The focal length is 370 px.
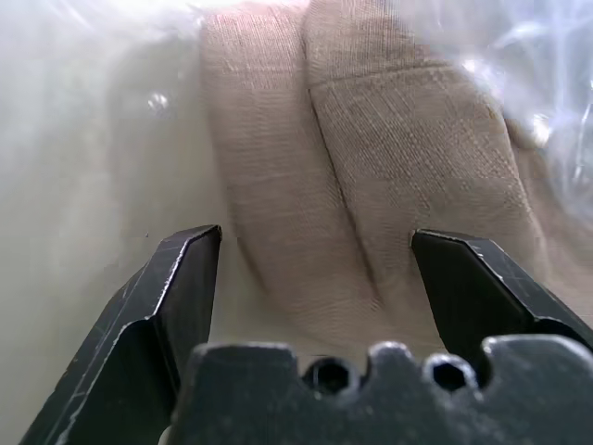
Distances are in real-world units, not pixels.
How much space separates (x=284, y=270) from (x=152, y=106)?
0.066 metres

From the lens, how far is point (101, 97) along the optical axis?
0.109 meters

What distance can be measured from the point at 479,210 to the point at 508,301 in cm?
4.2

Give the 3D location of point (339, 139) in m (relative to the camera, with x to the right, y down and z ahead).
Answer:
(0.013, -0.023, 0.102)

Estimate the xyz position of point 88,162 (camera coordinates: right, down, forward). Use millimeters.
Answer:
(-60, -17, 106)

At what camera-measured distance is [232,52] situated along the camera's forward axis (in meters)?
0.103

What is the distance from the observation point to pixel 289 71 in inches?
4.06

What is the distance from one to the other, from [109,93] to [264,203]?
0.059m

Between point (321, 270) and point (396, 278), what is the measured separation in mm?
22

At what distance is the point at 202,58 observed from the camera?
0.103 metres

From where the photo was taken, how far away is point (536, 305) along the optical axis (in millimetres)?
62

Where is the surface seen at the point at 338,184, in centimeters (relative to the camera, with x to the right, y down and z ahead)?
(1.3, -1.1, 10.4)

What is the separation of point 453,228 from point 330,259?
3.6 centimetres

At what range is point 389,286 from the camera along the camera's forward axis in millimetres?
105

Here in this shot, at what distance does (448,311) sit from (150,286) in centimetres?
6.6

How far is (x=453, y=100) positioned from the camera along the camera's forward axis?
9.8 cm

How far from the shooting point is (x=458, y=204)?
0.101 meters

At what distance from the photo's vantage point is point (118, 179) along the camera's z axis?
10.8 cm
